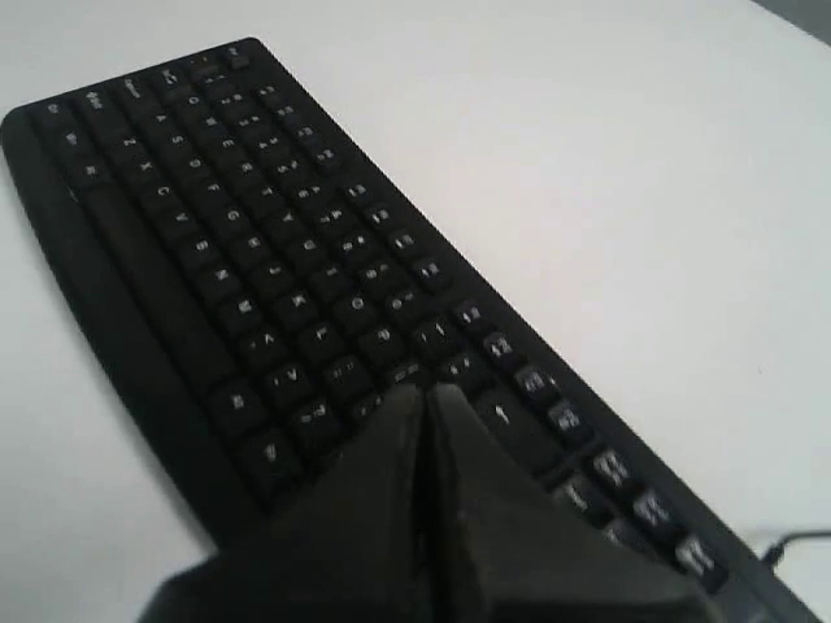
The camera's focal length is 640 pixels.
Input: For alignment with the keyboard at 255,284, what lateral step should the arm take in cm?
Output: left 6.5cm
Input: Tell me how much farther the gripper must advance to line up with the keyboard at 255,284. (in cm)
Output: approx. 14.4cm
